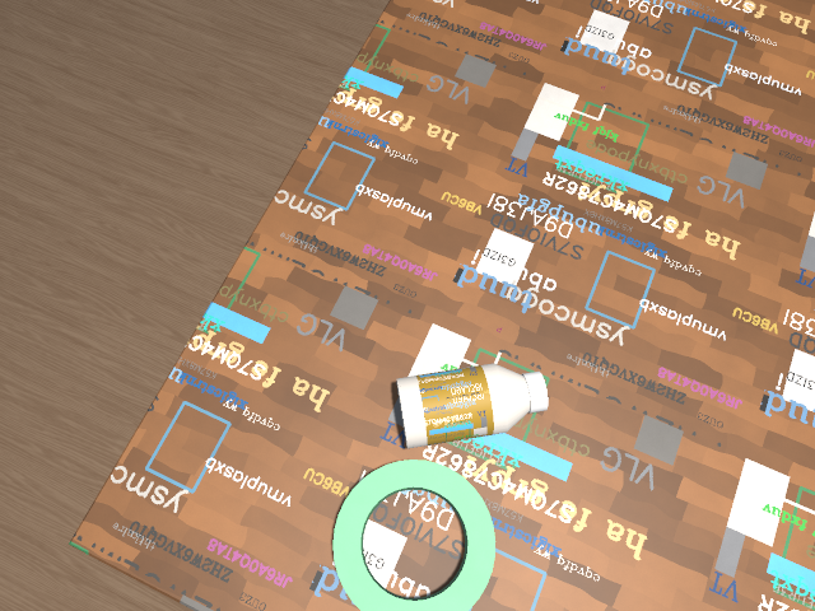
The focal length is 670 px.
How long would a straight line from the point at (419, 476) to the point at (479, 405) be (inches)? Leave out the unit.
3
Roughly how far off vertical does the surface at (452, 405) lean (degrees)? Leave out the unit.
79
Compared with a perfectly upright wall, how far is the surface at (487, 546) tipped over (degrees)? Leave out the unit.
90
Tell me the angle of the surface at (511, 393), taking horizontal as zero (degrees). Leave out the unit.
32
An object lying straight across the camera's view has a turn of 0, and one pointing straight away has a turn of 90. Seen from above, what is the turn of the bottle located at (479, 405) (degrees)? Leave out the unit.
9
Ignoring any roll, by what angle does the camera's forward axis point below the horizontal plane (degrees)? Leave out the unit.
70
